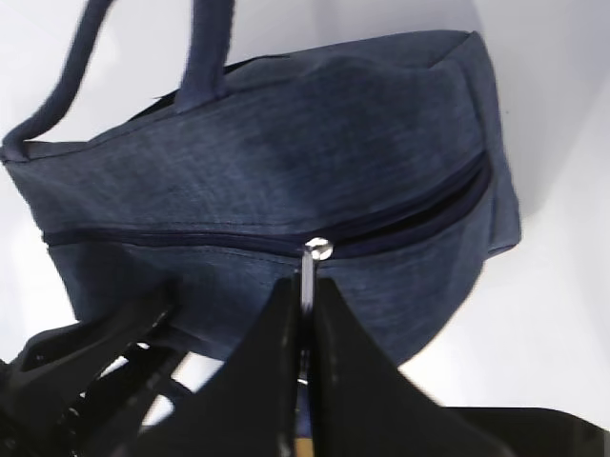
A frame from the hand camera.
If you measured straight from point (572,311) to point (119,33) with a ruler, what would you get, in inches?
16.1 inches
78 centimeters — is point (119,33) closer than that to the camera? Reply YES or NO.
YES
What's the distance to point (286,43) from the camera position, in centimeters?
33.7 centimeters
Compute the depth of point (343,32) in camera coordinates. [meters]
0.316 meters
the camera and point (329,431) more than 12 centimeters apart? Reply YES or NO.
NO
